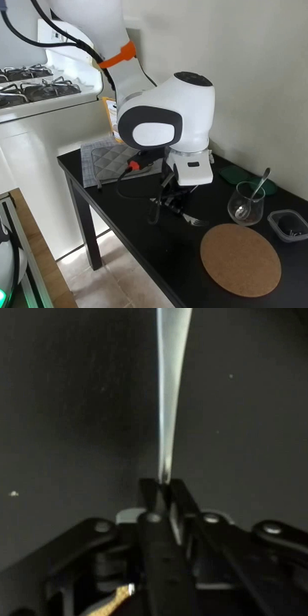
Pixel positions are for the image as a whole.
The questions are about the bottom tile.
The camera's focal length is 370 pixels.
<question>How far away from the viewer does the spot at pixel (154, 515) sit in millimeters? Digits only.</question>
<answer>133</answer>
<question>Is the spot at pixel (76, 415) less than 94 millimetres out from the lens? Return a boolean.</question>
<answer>False</answer>
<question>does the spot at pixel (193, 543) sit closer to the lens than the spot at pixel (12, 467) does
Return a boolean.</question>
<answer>True</answer>
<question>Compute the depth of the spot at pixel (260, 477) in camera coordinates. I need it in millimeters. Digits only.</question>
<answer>237</answer>
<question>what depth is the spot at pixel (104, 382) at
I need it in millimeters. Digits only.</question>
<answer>201</answer>
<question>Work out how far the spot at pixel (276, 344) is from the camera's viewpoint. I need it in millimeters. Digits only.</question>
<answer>213</answer>
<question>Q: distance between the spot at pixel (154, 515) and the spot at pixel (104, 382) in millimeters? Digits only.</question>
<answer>96</answer>
